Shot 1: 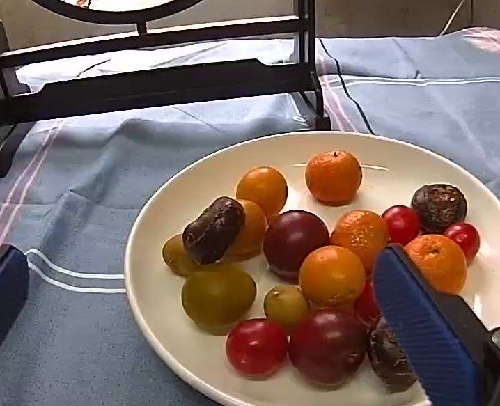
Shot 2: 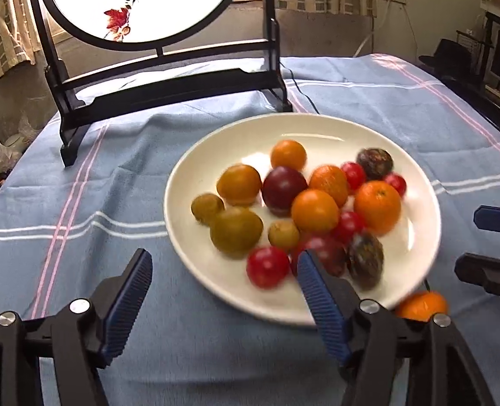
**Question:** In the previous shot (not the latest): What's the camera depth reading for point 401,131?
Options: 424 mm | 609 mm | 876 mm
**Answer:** 424 mm

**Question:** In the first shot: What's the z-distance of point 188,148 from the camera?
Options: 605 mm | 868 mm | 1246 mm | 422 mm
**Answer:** 422 mm

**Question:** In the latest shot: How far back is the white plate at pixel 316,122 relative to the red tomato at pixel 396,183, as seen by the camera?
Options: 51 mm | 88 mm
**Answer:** 88 mm

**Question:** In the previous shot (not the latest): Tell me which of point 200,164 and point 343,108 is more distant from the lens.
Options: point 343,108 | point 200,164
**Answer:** point 343,108

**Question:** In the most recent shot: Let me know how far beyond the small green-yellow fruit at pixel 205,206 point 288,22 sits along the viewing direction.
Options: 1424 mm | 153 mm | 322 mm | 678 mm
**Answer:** 678 mm

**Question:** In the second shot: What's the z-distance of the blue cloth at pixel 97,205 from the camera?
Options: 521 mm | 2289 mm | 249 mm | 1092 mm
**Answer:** 249 mm

